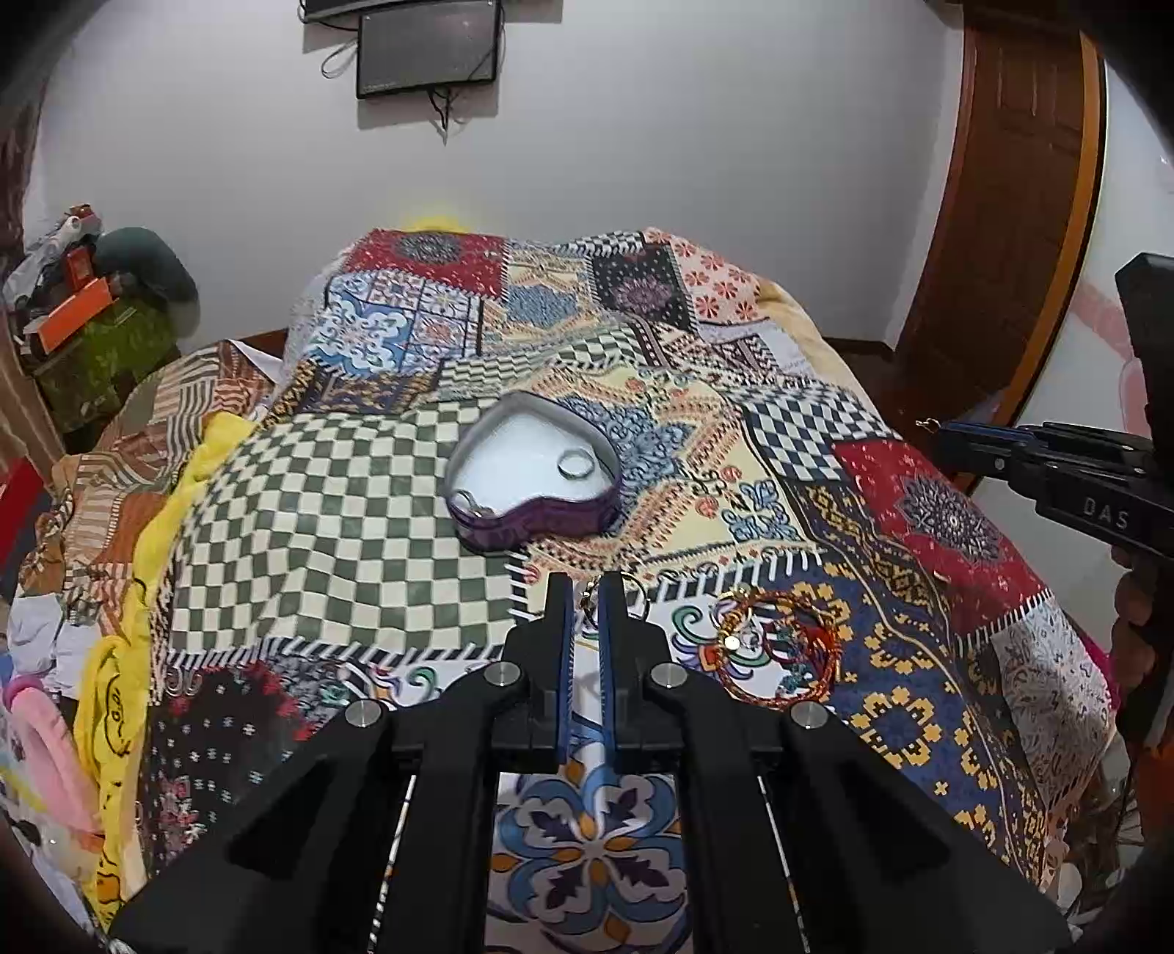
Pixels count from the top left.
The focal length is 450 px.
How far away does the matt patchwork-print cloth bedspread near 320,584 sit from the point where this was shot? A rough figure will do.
21 cm
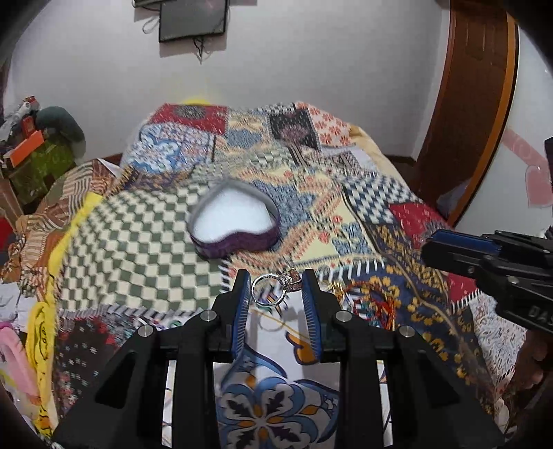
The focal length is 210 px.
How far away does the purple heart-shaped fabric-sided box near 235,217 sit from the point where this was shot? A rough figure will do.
24 cm
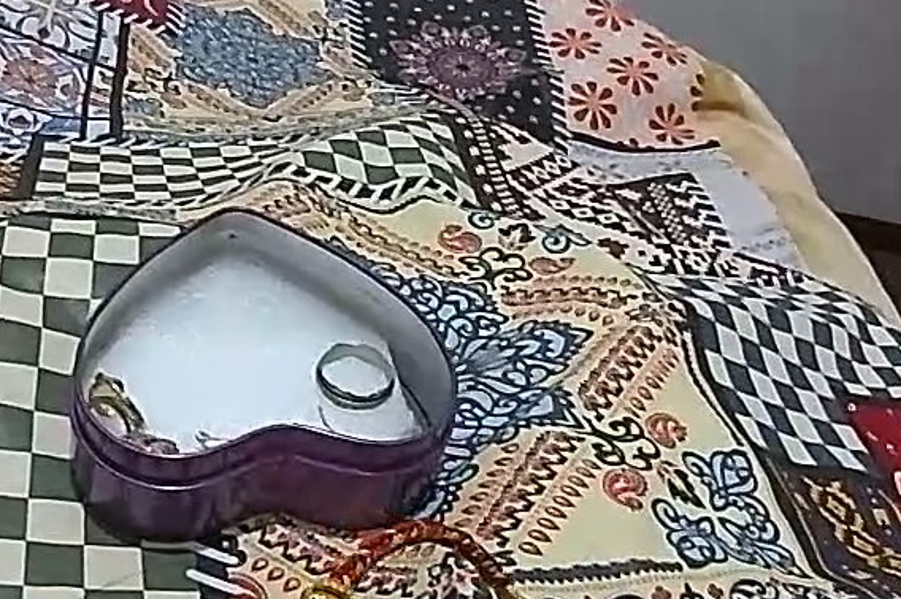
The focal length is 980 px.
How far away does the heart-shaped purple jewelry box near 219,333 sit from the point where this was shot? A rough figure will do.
27 cm
